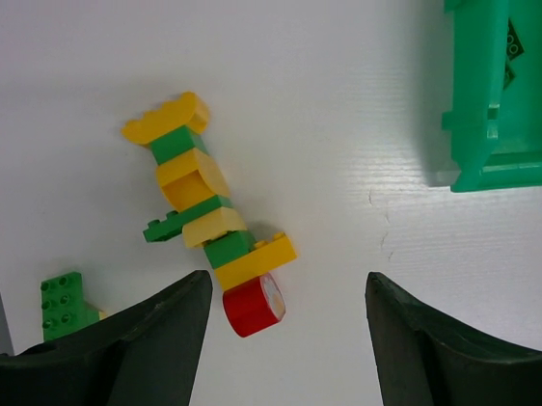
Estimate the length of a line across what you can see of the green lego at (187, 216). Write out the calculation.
Physical size ≈ 6.7 cm
Edges: (144, 238), (226, 197)
Size in pixels = √((226 − 144)² + (238 − 197)²) = 92 px
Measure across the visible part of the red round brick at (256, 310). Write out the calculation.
Physical size ≈ 3.6 cm
Edges: (244, 283), (264, 328)
Size in pixels = √((264 − 244)² + (328 − 283)²) = 49 px
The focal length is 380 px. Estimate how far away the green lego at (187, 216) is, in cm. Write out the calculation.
Depth = focal length × physical size / size in pixels = 380 × 6.7 / 92 = 27.7 cm
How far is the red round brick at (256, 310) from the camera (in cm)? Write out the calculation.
Depth = focal length × physical size / size in pixels = 380 × 3.6 / 49 = 27.9 cm
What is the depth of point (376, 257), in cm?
33.8
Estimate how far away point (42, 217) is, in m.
0.325
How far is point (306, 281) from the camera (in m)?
0.341
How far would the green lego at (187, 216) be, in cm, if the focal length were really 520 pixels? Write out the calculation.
Depth = focal length × physical size / size in pixels = 520 × 6.7 / 92 = 37.9 cm
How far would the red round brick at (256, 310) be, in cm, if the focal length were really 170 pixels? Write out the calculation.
Depth = focal length × physical size / size in pixels = 170 × 3.6 / 49 = 12.5 cm
